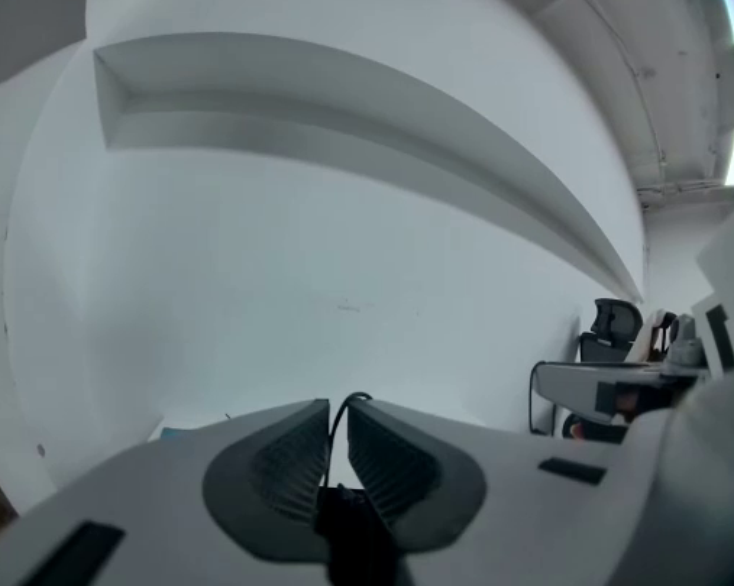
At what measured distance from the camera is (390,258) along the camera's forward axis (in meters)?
0.440

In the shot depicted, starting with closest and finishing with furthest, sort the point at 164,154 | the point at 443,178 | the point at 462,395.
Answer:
the point at 164,154 < the point at 443,178 < the point at 462,395

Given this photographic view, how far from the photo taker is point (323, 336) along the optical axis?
40.7cm

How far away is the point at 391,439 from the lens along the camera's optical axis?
7.5cm

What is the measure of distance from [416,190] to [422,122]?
0.137m

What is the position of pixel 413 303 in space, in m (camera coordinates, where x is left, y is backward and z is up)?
(-0.101, -0.474, -0.022)

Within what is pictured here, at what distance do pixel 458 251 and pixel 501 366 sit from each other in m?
0.408

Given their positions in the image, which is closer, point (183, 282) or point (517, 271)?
point (183, 282)

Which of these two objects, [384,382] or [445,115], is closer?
[445,115]

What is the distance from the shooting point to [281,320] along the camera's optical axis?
37.4 cm

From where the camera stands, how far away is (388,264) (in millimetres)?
441

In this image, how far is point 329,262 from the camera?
39.6cm

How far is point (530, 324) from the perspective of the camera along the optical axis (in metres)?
0.666

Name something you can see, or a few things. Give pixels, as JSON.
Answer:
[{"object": "thin black drawstring", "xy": [338, 417]}]

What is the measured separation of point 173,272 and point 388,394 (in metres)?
0.508

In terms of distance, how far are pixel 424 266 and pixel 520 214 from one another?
0.400 meters

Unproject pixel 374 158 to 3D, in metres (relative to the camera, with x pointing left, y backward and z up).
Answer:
(-0.020, -0.401, 0.269)

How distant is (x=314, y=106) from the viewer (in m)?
0.323
